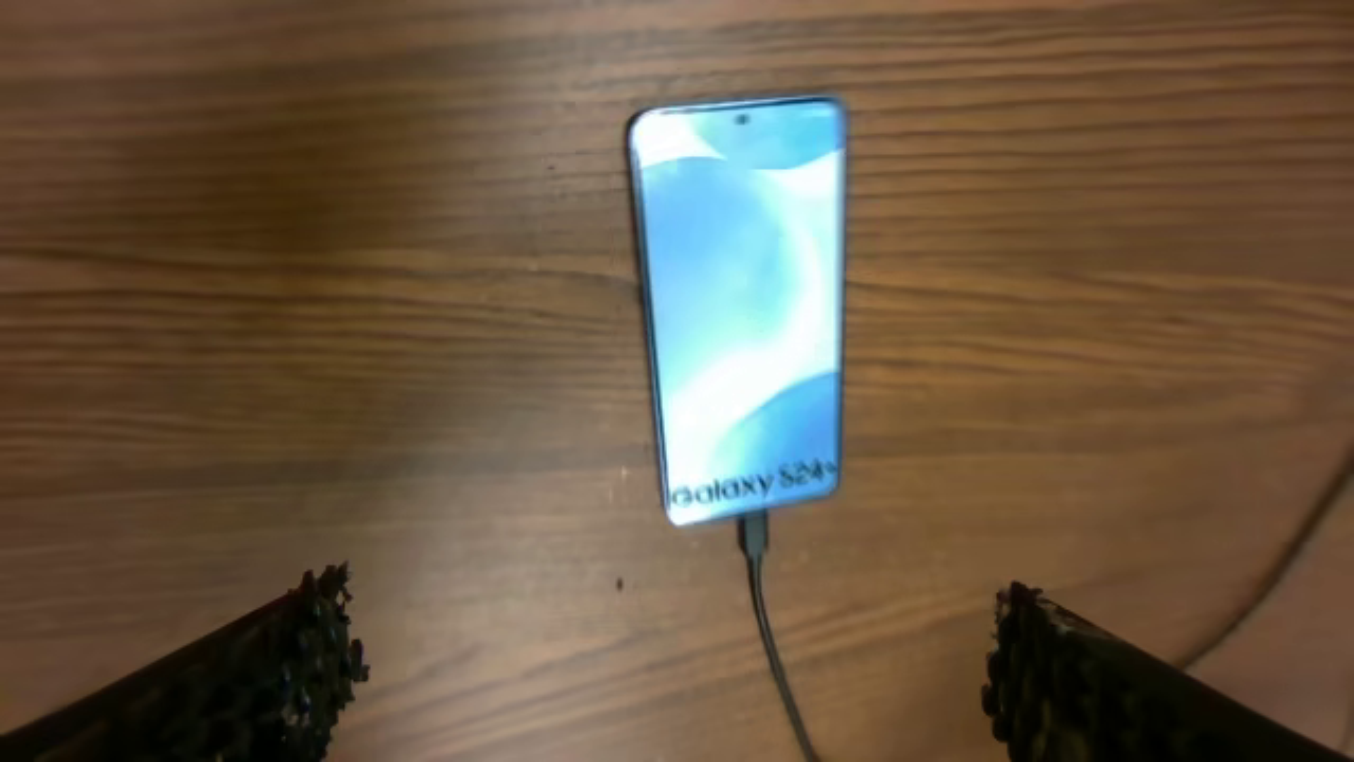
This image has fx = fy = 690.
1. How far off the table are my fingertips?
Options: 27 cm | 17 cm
17 cm
